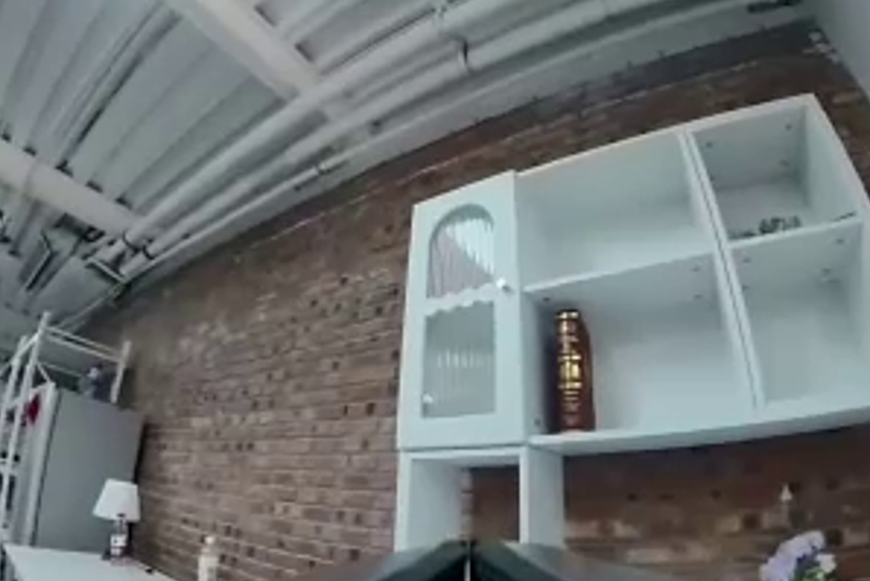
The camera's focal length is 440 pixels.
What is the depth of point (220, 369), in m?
1.970
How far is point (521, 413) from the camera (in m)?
0.807
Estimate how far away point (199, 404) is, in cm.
197.4
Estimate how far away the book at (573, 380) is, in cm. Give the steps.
Real span ≈ 25.8 cm
Opposite edges: (573, 308), (573, 430)
Span in the image = 430 − 308 = 122 px
Distance = focal length × real span / span in the image = 440 × 25.8 / 122 = 93.0 cm
